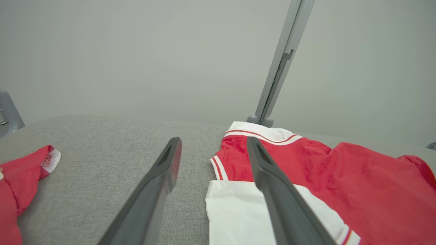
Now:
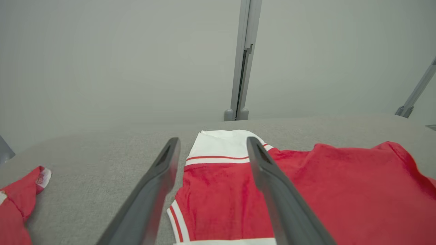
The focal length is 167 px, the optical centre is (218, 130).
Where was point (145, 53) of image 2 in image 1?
[178, 42]
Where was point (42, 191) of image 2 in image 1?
[47, 176]
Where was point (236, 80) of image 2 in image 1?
[267, 86]
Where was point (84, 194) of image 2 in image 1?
[97, 190]
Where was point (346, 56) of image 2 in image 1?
[388, 80]
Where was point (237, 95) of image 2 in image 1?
[264, 102]
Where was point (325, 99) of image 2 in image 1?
[356, 121]
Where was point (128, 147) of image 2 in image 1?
[152, 140]
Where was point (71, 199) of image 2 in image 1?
[80, 193]
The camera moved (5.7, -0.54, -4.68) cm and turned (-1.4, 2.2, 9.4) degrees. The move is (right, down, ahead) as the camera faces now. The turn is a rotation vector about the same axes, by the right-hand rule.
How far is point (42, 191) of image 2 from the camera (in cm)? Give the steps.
In image 1: (47, 176)
Lens distortion: too large to triangulate
Depth: about 22.9 cm
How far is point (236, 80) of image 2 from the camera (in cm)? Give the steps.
In image 1: (267, 86)
Lens distortion: small
With the camera's turn undone = (267, 86) rotated by (1.4, -2.2, -9.4) degrees = (252, 75)
Shift in x = 252 - 236 = 16 px
Pixels from centre = 252 - 218 = 34 px
Depth = (focal length * move right - pixels from centre * move ahead) / shift = (167 * 5.7 - 34 * (-4.68)) / 16 = (951.9 - (-159.12)) / 16 = 1111.02 / 16 = 69.4 cm
